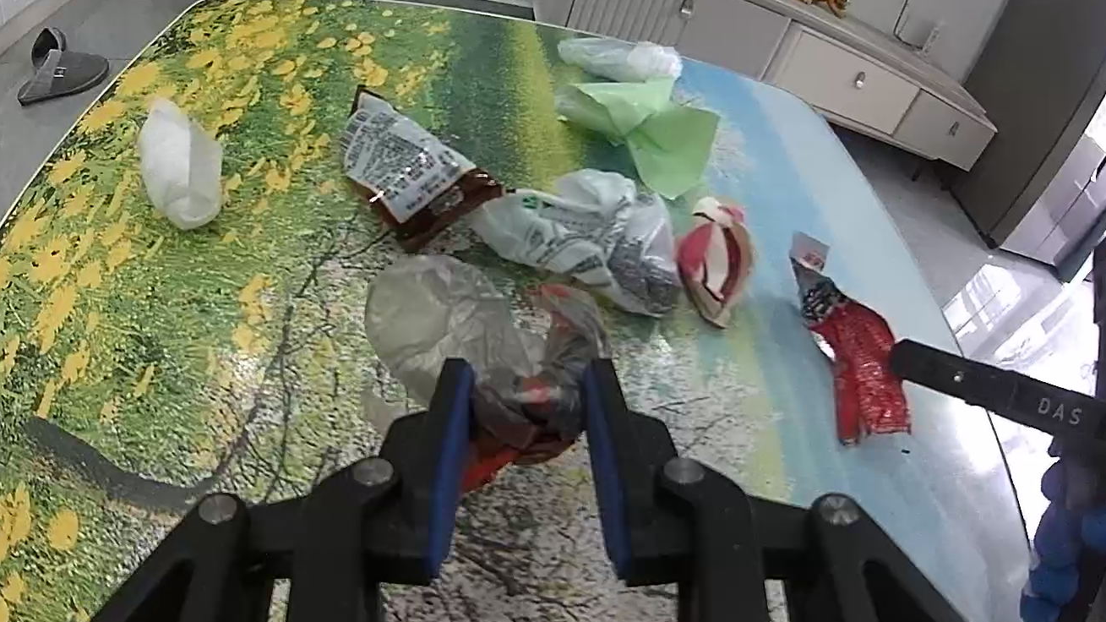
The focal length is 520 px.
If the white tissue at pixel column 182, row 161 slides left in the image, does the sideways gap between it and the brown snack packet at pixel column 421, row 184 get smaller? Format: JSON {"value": "no"}
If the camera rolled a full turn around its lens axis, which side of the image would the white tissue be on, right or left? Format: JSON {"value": "left"}
